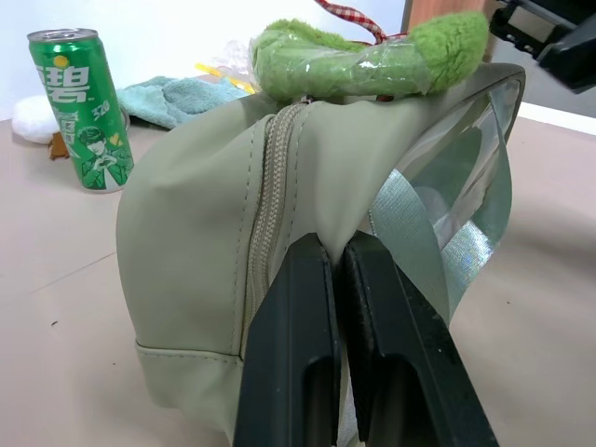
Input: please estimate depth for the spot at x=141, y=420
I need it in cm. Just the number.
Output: 18.3
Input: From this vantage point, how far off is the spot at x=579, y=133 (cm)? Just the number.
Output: 53.0
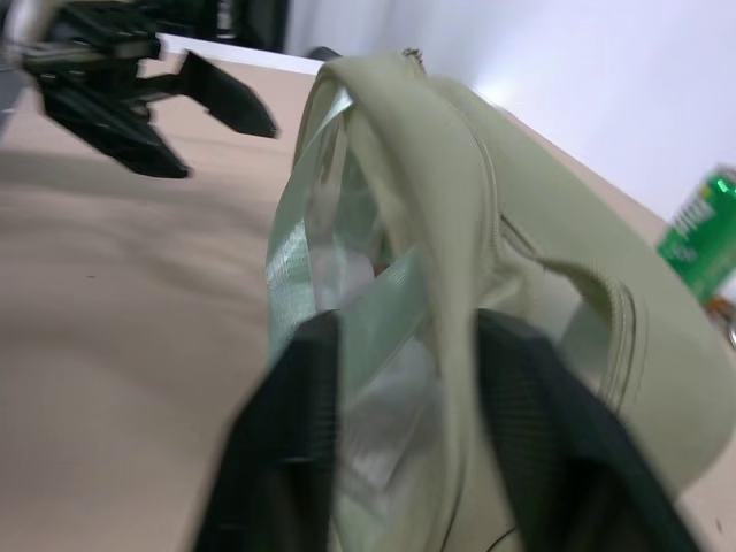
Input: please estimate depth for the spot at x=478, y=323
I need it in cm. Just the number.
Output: 9.3
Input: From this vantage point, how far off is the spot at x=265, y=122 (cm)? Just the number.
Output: 28.2
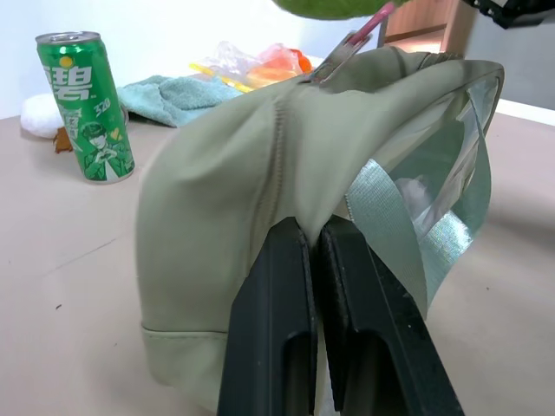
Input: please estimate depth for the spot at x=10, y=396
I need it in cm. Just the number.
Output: 18.2
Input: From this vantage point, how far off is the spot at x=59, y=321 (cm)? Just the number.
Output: 22.0
